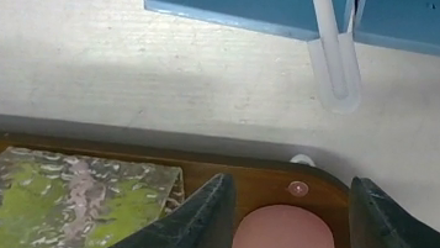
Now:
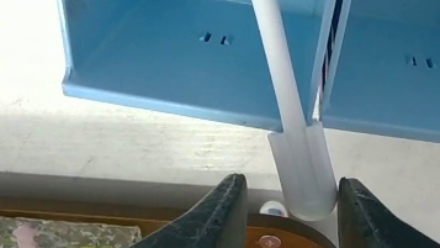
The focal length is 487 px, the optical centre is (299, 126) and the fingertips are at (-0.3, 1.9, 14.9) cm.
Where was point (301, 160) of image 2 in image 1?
[333, 63]
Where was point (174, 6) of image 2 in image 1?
out of view
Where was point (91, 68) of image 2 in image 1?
out of view
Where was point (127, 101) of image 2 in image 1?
[192, 13]
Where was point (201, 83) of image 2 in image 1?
[252, 6]
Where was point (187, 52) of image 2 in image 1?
out of view
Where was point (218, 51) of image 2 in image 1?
out of view
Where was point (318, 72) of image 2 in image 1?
[351, 0]
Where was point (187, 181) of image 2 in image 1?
[224, 134]
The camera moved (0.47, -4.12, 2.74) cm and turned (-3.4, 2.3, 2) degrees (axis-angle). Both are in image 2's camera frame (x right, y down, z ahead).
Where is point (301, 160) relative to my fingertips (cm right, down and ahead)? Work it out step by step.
Same point in image 1: (333, 63)
Lens distortion: small
Without the rotation = (333, 63) rotated by (3.4, -2.3, -2) degrees = (311, 33)
Disparity in y = 33 - 160 = -127 px
Pixels from centre = 33 - 126 = -93 px
Depth = (focal length * move down - pixels from centre * move ahead) / disparity = (487 * (-4.12) - (-93) * 2.74) / (-127) = (-2006.44 - (-254.82)) / (-127) = -1751.62 / (-127) = 13.8 cm
Right of the camera = (x - centre x) * depth / focal length = (301 - 299) * 13.8 / 487 = 0.1 cm
Down from the camera = (y - centre y) * depth / focal length = (160 - 126) * 13.8 / 487 = 1.0 cm
From the fingertips = (right, down, depth) - fingertips = (0.1, 1.0, 13.8) - (-0.3, 1.9, 14.9) = (0.4, -0.9, -1.1) cm
Between the fingers? maybe
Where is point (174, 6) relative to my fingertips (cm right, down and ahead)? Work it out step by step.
Same point in image 1: out of view, so can't triangulate
Depth: about 18.6 cm
Right of the camera = (x - centre x) * depth / focal length = (174 - 299) * 18.6 / 487 = -4.8 cm
Down from the camera = (y - centre y) * depth / focal length = (6 - 126) * 18.6 / 487 = -4.6 cm
From the fingertips = (right, down, depth) - fingertips = (-4.8, -4.6, 18.6) - (-0.3, 1.9, 14.9) = (-4.5, -6.5, 3.7) cm
Between the fingers? no
